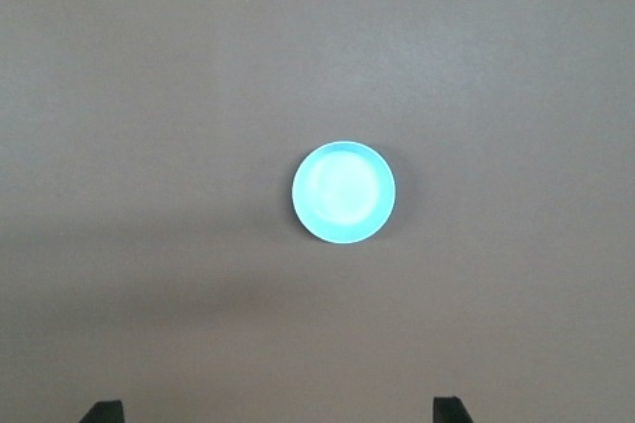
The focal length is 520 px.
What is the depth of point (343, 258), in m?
0.665
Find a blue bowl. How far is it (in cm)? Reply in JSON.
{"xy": [345, 181], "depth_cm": 63.3}
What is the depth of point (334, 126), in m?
0.634
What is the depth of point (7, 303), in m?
0.683
